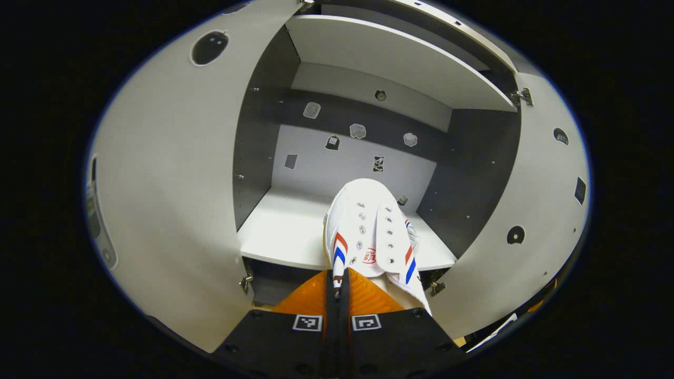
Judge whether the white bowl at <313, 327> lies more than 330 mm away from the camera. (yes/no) not in view
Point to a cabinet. <337, 168>
